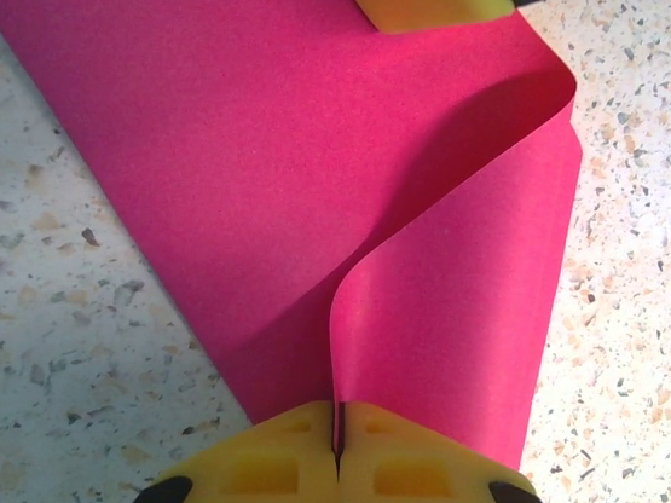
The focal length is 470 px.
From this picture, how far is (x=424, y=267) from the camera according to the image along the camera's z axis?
0.099m

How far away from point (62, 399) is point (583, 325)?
0.366ft

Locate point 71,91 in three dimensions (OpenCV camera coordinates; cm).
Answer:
(-4.7, -2.9, 8.3)

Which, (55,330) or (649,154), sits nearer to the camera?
(55,330)

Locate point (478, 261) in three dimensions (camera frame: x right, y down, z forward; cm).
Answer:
(3.0, 0.2, 10.0)

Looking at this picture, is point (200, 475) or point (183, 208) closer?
point (200, 475)

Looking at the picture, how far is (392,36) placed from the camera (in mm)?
98

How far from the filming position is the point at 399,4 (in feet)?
0.276

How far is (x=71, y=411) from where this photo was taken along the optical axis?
0.277ft

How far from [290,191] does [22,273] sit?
0.166 ft

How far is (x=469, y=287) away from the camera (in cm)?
10.0

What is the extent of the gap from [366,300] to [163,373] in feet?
0.137

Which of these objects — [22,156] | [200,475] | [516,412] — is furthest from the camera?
[516,412]

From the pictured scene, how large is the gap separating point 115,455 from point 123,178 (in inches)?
2.01

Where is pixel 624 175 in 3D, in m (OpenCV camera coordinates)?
(0.070, -0.018, 0.114)

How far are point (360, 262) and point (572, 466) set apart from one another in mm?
71

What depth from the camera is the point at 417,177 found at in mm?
100

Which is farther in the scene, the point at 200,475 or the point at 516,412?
the point at 516,412

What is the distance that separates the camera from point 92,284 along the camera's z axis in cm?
8.5

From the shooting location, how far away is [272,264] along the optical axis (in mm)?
92

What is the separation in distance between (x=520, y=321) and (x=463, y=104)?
4.9cm

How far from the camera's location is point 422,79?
3.94 inches

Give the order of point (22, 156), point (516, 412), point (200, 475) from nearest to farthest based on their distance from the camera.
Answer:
1. point (200, 475)
2. point (22, 156)
3. point (516, 412)
